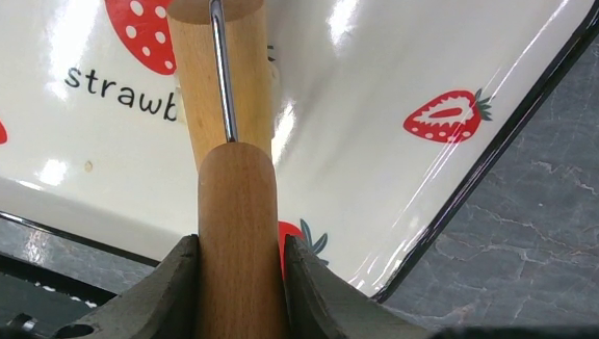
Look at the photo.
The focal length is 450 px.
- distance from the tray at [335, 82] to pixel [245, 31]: 7.1 cm
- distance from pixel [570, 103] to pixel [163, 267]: 23.8 cm
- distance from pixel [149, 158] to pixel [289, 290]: 17.5 cm
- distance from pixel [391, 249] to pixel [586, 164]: 12.0 cm
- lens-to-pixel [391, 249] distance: 30.1 cm
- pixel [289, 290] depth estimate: 11.3 cm
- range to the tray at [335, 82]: 24.2 cm
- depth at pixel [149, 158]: 26.0 cm
